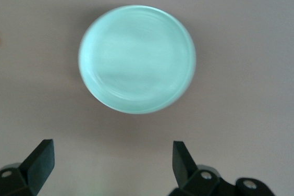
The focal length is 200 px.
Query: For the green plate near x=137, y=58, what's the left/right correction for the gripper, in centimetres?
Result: 2.9 right
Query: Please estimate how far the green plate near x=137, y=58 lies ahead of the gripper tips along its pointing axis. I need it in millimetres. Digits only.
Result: 214
